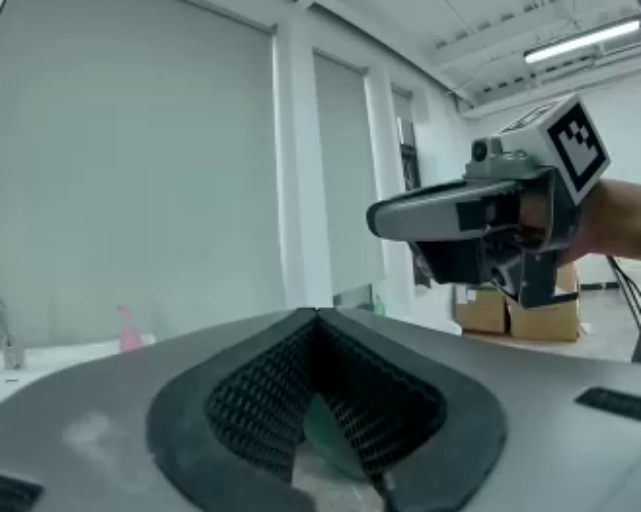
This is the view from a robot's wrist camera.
Point <569, 84>: less than 200 cm from camera? True or false?
False.
How far off is point <139, 168> from whoever took this picture (cm)? Digits only.
116.5
what depth is point <246, 65> at
Give it in cm. Digits only.
148.1
What distance is point <129, 156> from the camera at (cm)? Digits only.
112.7
Could you check if point <480, 152> is closer to the camera than 10 cm? True or false?
False.
I'd like the distance from the camera to point <388, 94>. Give it in cm. Digits only.
221.5
